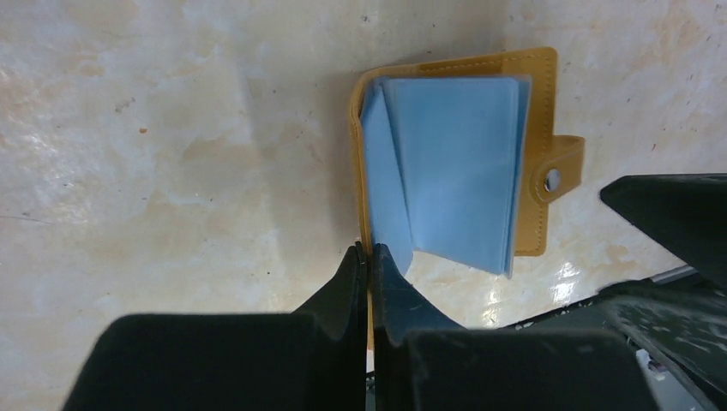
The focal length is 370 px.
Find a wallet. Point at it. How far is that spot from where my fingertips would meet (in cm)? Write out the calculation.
Where the fingertips would meet: at (369, 253), depth ≈ 14.9 cm
Wallet: at (465, 166), depth ≈ 16.1 cm
Forward = object depth − fingertip depth = 16.1 − 14.9 = 1.2 cm
Right of the fingertips ≈ 4.2 cm
Down from the fingertips ≈ -3.6 cm
Straight-line distance = √(forward² + right² + down²) = √(1.2² + 4.2² + (-3.6)²) = 5.7 cm
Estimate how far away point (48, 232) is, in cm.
15.7
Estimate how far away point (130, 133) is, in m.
0.152
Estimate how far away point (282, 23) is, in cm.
15.4
